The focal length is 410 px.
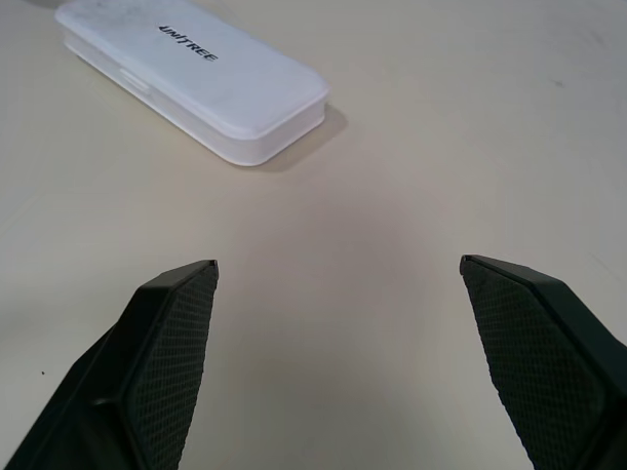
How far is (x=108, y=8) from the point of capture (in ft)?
0.848

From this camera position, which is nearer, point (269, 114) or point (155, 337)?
point (155, 337)

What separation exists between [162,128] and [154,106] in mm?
15

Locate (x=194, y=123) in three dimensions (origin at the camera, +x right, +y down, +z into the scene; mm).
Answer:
(-66, -61, 222)

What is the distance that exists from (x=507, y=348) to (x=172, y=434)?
0.065 meters

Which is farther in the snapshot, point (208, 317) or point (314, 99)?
point (314, 99)

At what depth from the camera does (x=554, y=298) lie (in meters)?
0.070

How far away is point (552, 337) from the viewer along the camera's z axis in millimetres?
66

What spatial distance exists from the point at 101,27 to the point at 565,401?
0.956ft

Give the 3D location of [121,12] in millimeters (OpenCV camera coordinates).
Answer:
(-124, -143, 257)

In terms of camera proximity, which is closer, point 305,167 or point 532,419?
point 532,419

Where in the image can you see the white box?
(193,78)

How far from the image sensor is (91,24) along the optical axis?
0.244 meters

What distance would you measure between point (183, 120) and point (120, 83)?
0.181 feet

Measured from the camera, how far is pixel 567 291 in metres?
0.072

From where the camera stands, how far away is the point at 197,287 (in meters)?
0.085

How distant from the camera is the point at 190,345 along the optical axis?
8.0cm

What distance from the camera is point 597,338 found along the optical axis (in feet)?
0.205
